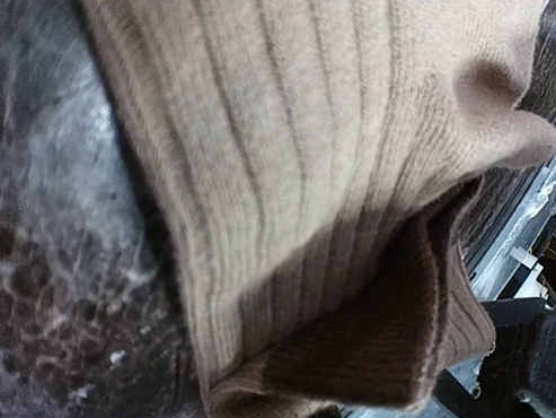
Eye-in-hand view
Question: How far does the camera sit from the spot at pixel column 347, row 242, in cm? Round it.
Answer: The camera sees the spot at pixel column 347, row 242 at a depth of 7 cm.

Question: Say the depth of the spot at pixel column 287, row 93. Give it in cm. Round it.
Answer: In this image, the depth of the spot at pixel column 287, row 93 is roughly 4 cm.

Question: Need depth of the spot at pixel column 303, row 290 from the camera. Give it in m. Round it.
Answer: The distance from the camera to the spot at pixel column 303, row 290 is 0.07 m.

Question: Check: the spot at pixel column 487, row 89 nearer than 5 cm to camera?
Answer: no

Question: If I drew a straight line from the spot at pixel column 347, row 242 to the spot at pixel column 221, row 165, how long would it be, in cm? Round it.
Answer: The 3D distance between the spot at pixel column 347, row 242 and the spot at pixel column 221, row 165 comes to 3 cm.

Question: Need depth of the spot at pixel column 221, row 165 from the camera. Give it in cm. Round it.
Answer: Looking through the camera, the spot at pixel column 221, row 165 is about 4 cm away.

